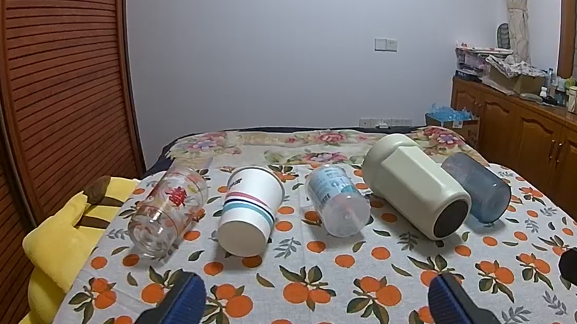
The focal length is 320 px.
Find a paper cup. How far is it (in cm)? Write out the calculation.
Location: (256, 190)
Opposite edges: (223, 205), (276, 216)
Apparent size = sqrt((276 - 223)^2 + (216 - 205)^2) = 54 px
Actual size: about 5.5 cm
Depth = focal length * actual size / apparent size = 320 * 5.5 / 54 = 32.6 cm
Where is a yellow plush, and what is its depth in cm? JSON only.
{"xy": [62, 242], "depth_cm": 40.9}
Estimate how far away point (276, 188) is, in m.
0.358
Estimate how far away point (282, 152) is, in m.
1.309
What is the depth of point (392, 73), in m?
2.230
